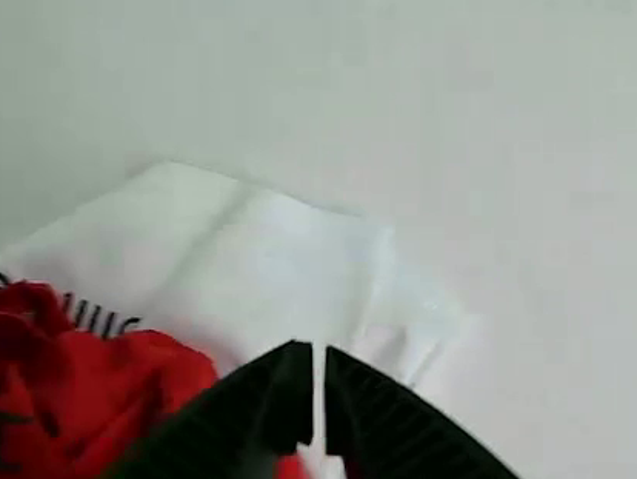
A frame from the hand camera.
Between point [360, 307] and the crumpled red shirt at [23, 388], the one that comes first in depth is the crumpled red shirt at [23, 388].
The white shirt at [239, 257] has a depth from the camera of 270 mm.
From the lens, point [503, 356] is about 272 mm away.
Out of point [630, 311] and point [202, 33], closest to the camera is point [630, 311].
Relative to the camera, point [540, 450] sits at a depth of 261 mm.
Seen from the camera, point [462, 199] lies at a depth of 292 mm.
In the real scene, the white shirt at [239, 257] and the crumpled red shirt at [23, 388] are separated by 90 mm, point to point.
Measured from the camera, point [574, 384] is 267 mm away.
